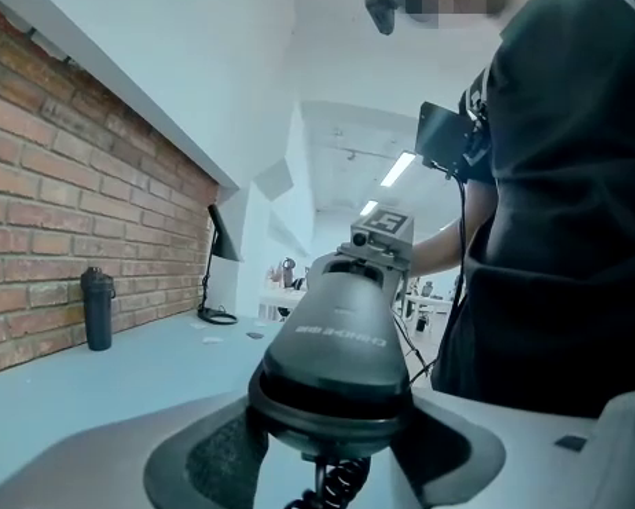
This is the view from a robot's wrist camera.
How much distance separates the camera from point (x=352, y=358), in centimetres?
8.3
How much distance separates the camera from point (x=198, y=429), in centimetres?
5.4
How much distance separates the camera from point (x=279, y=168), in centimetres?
116.7
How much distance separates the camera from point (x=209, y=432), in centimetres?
5.5
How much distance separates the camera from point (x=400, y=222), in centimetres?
28.6
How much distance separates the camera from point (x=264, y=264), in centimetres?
144.6
